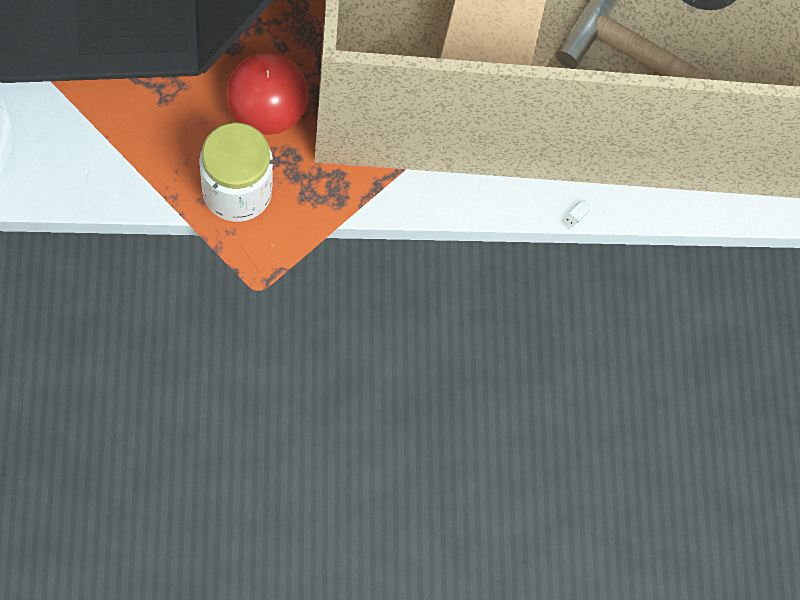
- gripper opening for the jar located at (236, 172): 0.07 m
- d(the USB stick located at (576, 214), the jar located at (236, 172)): 0.35 m
